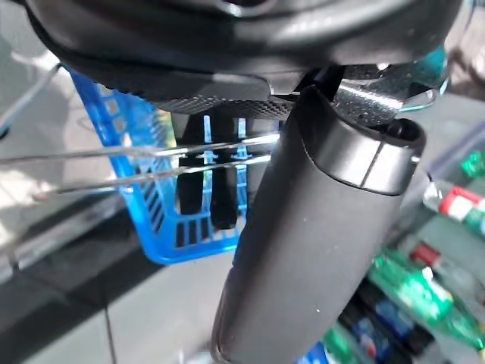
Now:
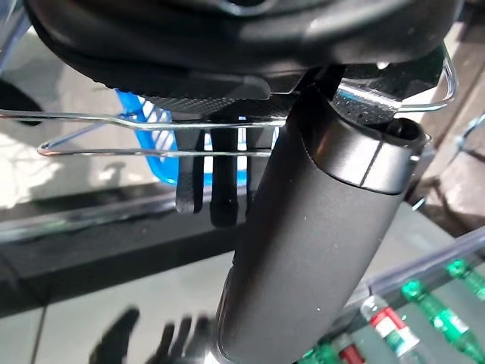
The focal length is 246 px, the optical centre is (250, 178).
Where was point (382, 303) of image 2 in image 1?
[444, 185]
